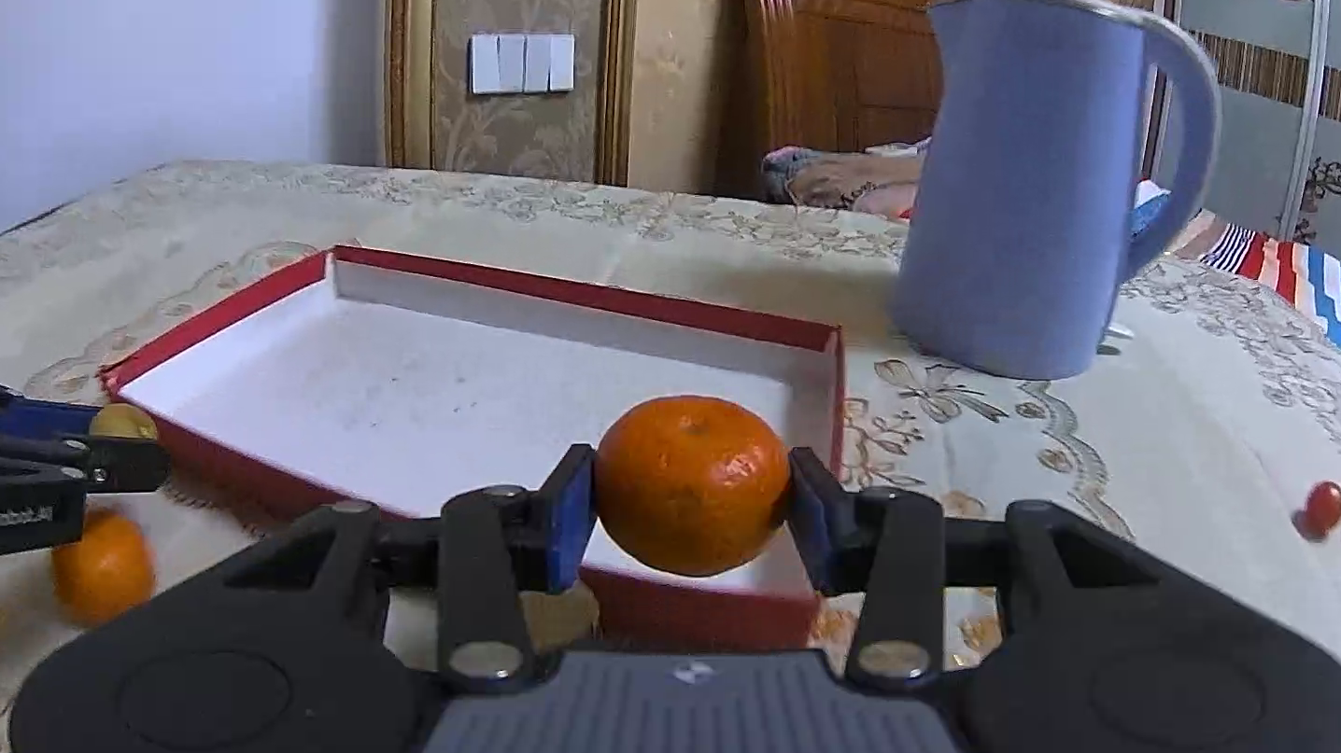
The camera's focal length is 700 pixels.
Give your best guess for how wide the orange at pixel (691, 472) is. About 1.4 inches
